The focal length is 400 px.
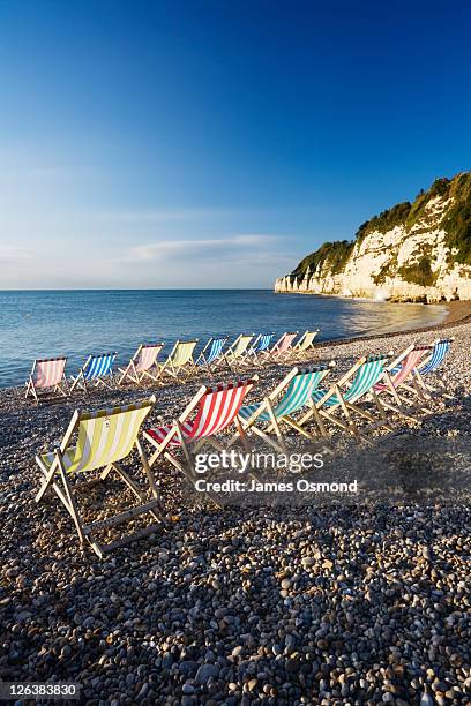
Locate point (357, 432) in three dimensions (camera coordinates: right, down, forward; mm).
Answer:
(1745, 1133, 5781)

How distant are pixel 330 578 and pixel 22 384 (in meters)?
14.7

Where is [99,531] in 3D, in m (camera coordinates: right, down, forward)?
(-1.32, 1.74, 3.93)

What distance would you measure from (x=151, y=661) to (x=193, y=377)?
431 inches

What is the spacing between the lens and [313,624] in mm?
2713

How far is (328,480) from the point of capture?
4.80 metres

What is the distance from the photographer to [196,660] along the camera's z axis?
2.49 m

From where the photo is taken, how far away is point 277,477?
4.94m

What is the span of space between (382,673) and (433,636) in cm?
47

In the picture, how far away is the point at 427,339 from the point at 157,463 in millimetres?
17887

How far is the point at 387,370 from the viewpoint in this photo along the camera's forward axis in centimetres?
664

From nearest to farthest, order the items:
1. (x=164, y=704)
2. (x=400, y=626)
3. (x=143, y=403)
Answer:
(x=164, y=704), (x=400, y=626), (x=143, y=403)

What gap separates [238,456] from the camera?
5480 mm

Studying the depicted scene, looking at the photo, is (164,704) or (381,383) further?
(381,383)

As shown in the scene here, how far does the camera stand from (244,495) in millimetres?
4500

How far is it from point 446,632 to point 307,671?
967 millimetres

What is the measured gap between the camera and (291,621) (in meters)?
2.74

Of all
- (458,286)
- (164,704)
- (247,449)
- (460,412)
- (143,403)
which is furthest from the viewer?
(458,286)

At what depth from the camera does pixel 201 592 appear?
3066mm

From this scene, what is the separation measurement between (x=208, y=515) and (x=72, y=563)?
1.32m

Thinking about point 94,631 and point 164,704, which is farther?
point 94,631

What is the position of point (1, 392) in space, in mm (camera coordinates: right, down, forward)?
(-7527, 1282, 12992)

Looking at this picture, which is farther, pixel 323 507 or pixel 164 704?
pixel 323 507
